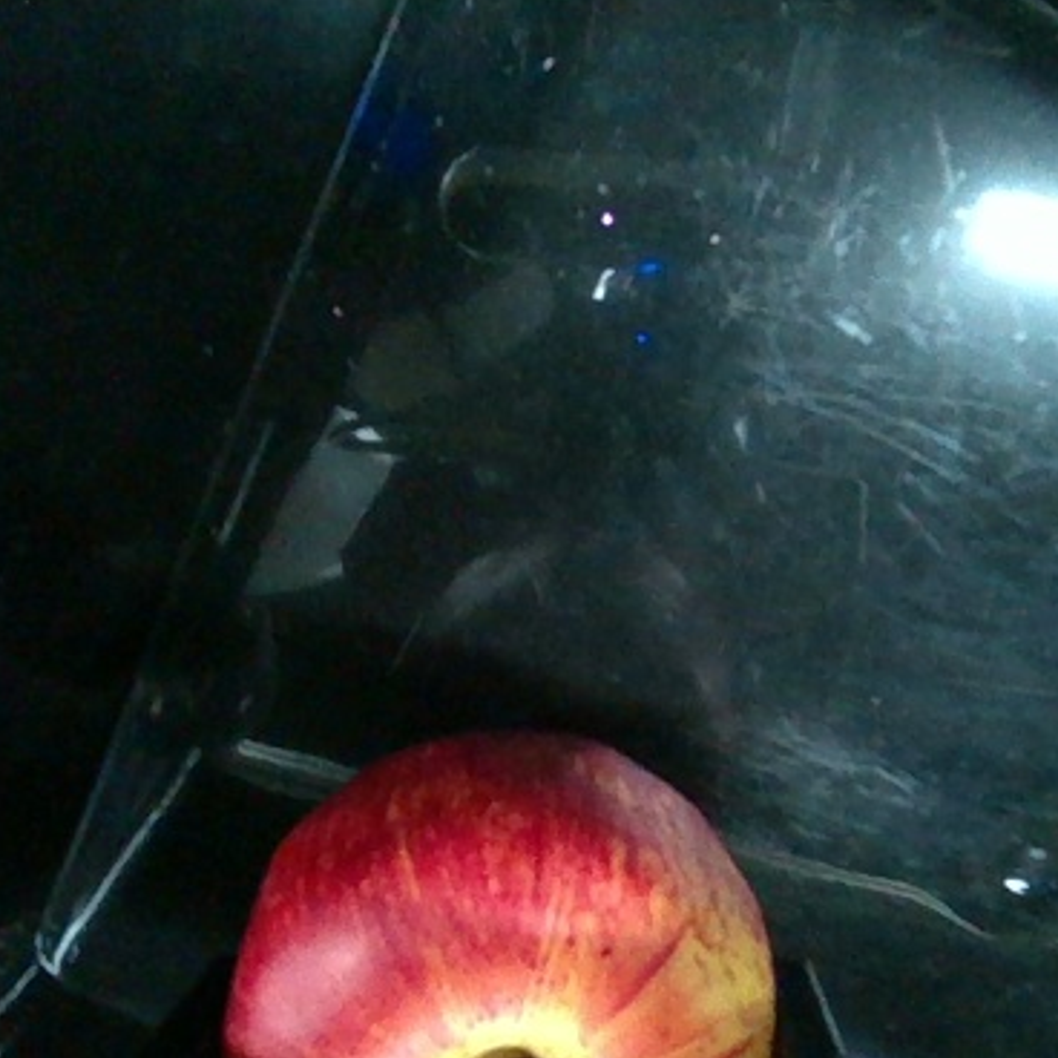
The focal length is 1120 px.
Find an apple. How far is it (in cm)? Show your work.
Position in the image: (501, 1013)
Edge pixels: (228, 1016), (771, 1016)
Size in the image = 771 - 228 = 543 px
Real size ≈ 6.3 cm
Depth = focal length * real size / size in the image = 1120 * 6.3 / 543 = 13.0 cm
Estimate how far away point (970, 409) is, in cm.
16.5
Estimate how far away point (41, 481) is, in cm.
12.0
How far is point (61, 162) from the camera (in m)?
0.095
